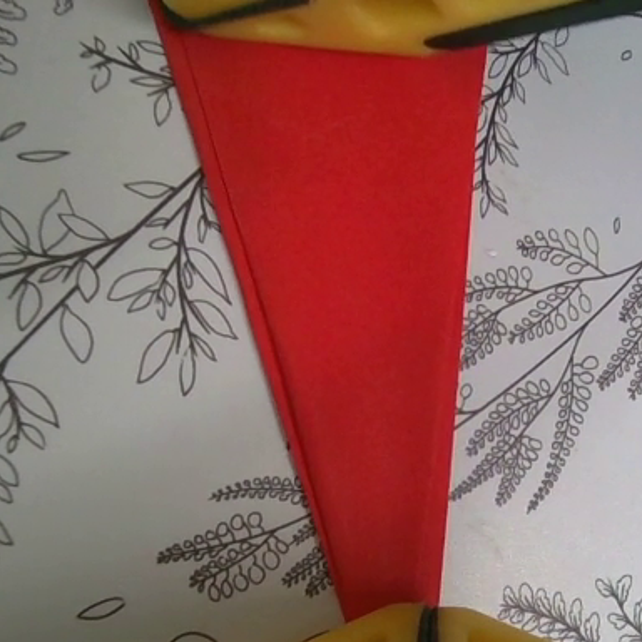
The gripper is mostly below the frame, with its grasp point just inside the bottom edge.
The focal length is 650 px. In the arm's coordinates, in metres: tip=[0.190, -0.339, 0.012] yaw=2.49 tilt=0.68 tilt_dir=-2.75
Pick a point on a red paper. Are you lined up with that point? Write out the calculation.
Red paper: pixel (338, 154)
Going straight down, the gripper lands at: (419, 636)
Offset right in the picture ≈ -0.013 m
Offset up in the picture ≈ 0.071 m
Picture right, in the arm's axes = (cos(yaw), sin(yaw)) = (cos(2.49), sin(2.49)) = (-0.795, 0.606)
Picture up, in the arm's axes = (-sin(yaw), cos(yaw)) = (-0.606, -0.795)
Move = offset right × picture right + offset up × picture up = -0.013 × (-0.795, 0.606) + 0.071 × (-0.606, -0.795) = (-0.033, -0.064) m
Goal = tip + move = (0.190, -0.339) + (-0.033, -0.064) = (0.157, -0.403) m
Length of the move = √((-0.033)² + (-0.064)²) = 0.072 m
Lined up (within 0.02 m)? 0.072 ≥ 0.02, so no
